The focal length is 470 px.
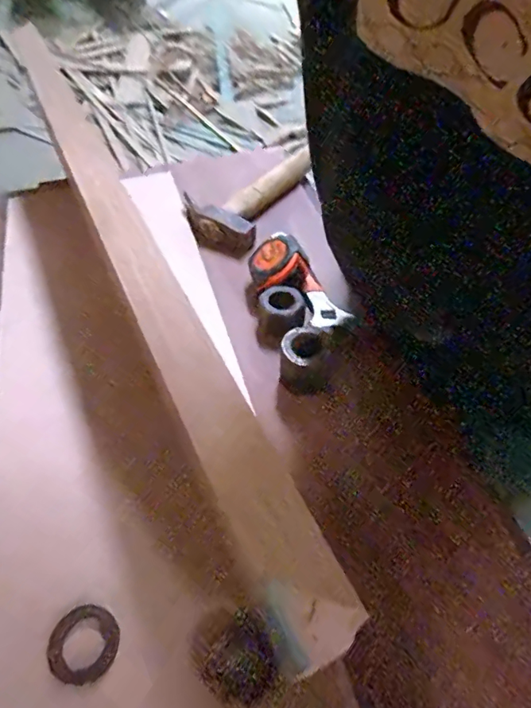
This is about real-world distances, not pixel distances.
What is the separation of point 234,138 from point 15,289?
2174 mm

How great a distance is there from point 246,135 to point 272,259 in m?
2.356

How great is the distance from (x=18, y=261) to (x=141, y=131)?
2.234 meters

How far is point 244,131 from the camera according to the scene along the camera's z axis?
103.02 inches

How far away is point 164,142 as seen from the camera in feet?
7.894

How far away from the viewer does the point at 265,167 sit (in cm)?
259.5

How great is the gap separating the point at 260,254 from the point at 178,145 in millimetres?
2119

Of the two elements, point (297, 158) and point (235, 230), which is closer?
point (235, 230)

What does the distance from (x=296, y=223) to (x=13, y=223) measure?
0.403 meters

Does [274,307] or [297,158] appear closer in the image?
[274,307]

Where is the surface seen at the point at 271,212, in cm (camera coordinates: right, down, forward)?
(0.9, -20.8, 69.4)

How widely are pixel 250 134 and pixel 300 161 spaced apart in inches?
84.78

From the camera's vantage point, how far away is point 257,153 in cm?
253.4

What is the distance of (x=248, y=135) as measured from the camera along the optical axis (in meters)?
2.607

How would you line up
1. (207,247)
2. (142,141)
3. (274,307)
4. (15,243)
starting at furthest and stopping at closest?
(142,141) → (15,243) → (207,247) → (274,307)

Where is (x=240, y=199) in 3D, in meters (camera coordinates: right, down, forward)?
(-0.033, -0.205, 0.623)

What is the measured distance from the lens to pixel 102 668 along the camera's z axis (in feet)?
1.017

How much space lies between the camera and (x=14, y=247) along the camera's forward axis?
0.664 m

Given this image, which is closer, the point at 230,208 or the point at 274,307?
the point at 274,307

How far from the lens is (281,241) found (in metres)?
0.521

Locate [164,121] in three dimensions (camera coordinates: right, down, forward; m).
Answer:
(-0.551, -1.275, 2.578)

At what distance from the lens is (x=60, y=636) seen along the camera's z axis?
0.317m

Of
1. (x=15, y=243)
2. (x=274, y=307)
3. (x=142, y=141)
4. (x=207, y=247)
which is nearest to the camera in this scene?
(x=274, y=307)
